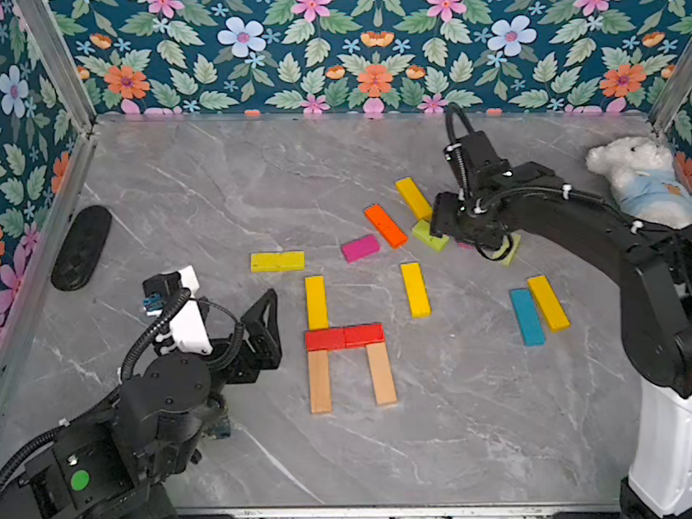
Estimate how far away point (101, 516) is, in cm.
50.9
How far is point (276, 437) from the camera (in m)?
0.846
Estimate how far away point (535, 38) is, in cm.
112.3
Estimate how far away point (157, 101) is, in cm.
123.9
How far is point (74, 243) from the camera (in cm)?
101.4
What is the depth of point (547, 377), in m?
0.891
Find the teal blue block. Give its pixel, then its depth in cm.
(532, 330), 94.0 cm
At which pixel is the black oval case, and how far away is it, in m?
(84, 243), 1.006 m
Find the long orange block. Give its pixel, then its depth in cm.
(374, 213), 107.4 cm
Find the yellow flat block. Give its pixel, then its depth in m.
(294, 261), 1.010 m
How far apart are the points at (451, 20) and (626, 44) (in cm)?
34.2
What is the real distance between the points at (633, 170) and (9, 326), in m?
1.068
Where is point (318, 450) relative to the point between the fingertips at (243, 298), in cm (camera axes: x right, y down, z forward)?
8.5, 23.4, 11.7
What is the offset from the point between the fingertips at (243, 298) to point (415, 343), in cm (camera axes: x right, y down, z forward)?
22.9, 11.2, 21.1
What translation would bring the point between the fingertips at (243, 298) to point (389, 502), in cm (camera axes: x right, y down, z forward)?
18.0, 28.7, 8.2
